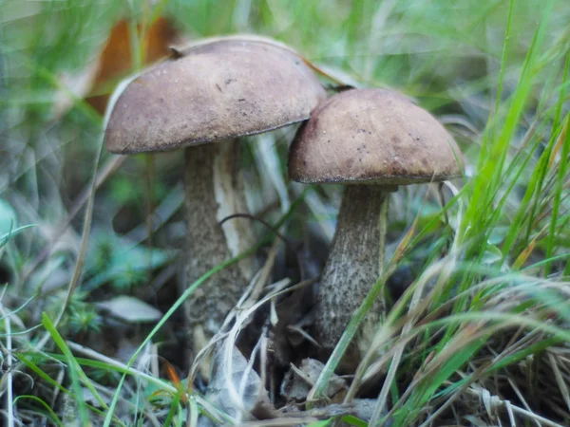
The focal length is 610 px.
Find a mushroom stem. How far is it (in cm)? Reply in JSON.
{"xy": [214, 238], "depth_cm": 25.6}
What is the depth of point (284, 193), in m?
0.285
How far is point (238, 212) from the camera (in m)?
0.262
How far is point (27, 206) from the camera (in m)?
0.283
